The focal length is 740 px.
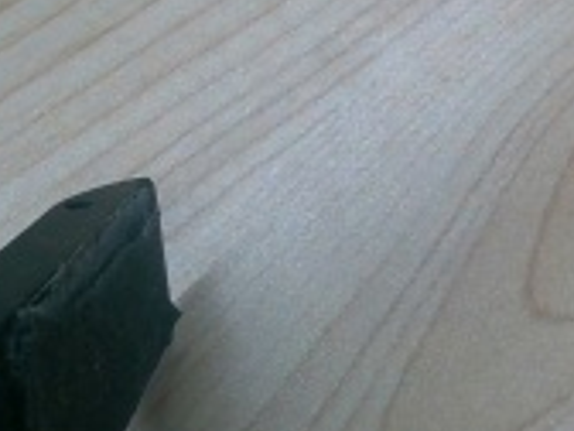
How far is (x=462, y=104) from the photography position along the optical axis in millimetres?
117

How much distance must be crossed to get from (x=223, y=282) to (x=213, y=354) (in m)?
0.011

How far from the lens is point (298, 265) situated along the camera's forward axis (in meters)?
0.109

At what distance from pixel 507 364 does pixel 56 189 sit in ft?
0.235

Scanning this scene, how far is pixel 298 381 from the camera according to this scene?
10.1 cm

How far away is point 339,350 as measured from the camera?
0.336ft

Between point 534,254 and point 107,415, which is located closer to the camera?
point 107,415

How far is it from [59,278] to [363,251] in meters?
0.048

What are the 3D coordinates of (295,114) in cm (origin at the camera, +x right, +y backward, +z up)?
(0.2, -12.0, 1.6)

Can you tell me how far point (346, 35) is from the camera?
126 mm

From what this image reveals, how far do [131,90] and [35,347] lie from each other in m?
0.065

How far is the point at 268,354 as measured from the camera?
0.104m

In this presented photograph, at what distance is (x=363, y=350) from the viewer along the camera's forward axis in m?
0.102

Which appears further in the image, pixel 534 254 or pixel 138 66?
pixel 138 66

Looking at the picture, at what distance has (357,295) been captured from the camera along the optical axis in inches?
4.16

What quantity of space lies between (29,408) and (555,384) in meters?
0.066

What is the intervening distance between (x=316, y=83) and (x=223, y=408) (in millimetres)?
53

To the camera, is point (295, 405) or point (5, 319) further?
point (295, 405)

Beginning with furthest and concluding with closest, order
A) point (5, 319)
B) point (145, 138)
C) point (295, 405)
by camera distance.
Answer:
point (145, 138)
point (295, 405)
point (5, 319)

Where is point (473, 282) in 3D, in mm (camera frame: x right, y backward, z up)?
(27, -104, -10)

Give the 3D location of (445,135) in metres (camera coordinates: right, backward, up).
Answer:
(0.025, -0.115, 0.013)

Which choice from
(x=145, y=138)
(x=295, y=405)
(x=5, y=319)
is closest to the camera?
(x=5, y=319)

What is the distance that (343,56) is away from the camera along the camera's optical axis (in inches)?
4.88
